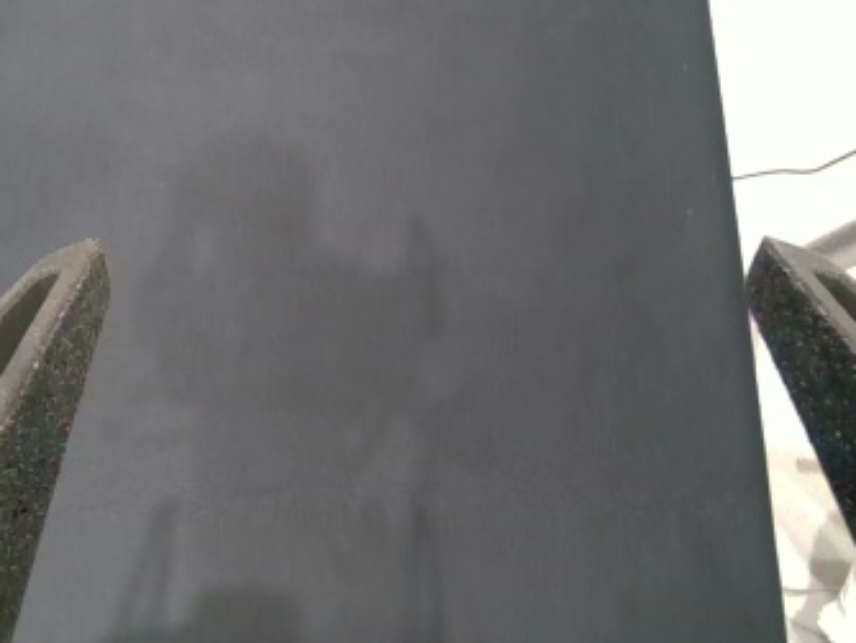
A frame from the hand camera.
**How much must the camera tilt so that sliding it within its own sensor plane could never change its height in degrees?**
22 deg

